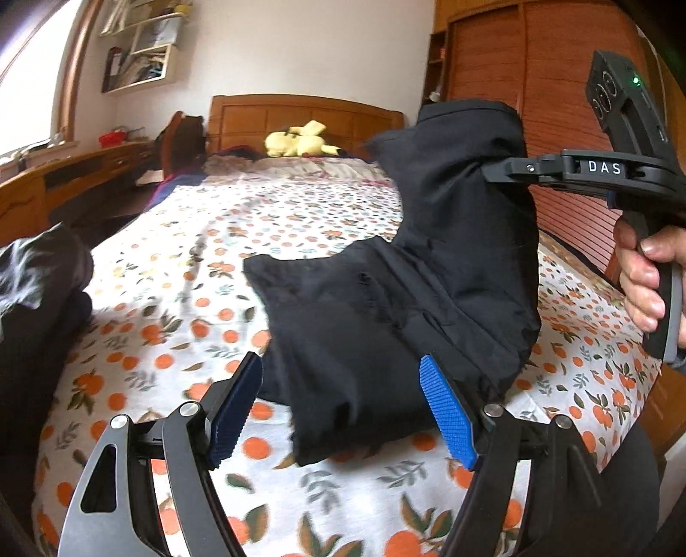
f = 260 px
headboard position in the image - (299, 114)
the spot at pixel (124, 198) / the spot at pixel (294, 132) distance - 1155 mm
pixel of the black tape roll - no black tape roll visible
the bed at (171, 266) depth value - 366 mm
